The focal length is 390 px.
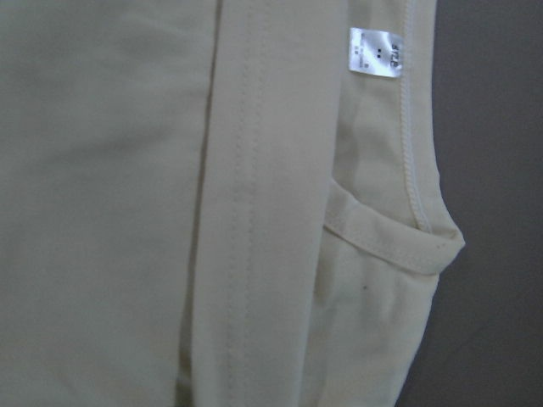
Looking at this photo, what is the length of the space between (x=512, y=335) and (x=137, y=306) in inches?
6.74

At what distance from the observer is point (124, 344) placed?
14.5 cm

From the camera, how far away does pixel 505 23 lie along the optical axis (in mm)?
198

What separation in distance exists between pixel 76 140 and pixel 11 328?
71 mm

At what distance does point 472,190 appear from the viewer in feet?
0.61

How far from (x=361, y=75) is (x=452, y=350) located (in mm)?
131

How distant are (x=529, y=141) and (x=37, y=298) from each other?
9.04 inches

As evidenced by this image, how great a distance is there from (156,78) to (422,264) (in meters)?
0.14

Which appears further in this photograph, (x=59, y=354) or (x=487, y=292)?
(x=487, y=292)

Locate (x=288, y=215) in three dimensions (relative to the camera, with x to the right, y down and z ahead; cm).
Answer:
(0.6, 0.6, 16.2)

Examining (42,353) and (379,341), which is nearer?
(42,353)

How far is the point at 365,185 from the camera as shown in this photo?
17.2cm

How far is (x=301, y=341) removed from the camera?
15.9 cm

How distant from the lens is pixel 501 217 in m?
0.19

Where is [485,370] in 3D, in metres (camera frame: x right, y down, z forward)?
(0.099, 0.078, 0.181)

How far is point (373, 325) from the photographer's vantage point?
167 mm

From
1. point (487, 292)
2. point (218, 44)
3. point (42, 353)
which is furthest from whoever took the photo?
point (487, 292)

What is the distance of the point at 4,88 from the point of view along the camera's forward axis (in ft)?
0.46

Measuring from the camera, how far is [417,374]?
17.4 centimetres

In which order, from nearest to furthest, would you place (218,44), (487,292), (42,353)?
(42,353), (218,44), (487,292)

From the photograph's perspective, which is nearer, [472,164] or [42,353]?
[42,353]

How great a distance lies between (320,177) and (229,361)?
0.08m

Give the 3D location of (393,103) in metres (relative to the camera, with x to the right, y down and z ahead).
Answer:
(0.055, -0.045, 0.179)
